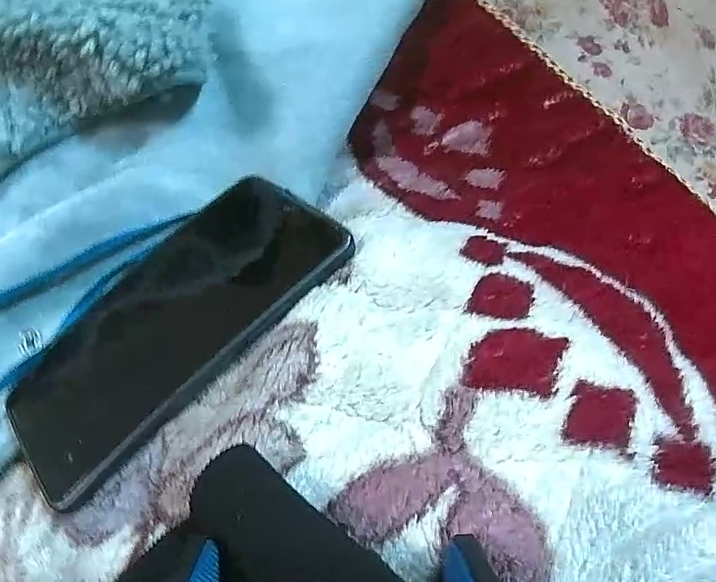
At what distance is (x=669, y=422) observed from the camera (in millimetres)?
121

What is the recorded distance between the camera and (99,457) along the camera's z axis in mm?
159

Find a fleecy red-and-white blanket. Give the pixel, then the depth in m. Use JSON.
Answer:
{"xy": [520, 348], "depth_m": 0.153}

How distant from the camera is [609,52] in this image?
1.023 feet

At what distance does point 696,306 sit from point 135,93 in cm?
24.3

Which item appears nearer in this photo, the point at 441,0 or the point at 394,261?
the point at 394,261

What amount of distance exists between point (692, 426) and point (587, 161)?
0.486ft

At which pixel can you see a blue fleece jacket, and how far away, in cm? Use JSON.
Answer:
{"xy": [91, 88], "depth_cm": 20.1}

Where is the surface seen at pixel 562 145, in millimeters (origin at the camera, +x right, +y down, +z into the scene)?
(102, -79, 234)

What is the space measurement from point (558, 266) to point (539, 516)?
9.9 cm

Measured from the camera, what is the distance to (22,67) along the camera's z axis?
195 mm

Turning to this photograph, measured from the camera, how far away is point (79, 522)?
0.488ft

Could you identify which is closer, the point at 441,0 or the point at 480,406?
the point at 480,406

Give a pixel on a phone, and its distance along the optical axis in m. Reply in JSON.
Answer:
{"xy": [179, 332], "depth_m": 0.187}

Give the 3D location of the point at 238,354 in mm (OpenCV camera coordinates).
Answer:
(-44, 23, 179)

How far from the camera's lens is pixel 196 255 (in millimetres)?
210

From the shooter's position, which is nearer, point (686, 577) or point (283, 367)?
point (686, 577)

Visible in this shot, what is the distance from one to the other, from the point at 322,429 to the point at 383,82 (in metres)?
0.20

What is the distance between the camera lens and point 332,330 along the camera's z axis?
0.17 metres

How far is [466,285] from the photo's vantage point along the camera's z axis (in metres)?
0.18
